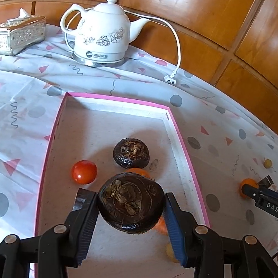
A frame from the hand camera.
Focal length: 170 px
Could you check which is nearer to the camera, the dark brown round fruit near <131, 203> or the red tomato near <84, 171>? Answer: Pretty sure it's the dark brown round fruit.
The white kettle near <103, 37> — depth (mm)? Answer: Its depth is about 342 mm.
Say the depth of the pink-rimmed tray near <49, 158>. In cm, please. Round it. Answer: Estimated at 19 cm.
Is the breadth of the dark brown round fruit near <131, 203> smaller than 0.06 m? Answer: yep
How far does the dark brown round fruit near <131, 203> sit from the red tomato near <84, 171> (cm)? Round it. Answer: Around 10 cm, point to point.
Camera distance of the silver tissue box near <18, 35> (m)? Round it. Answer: About 0.33 m from the camera.
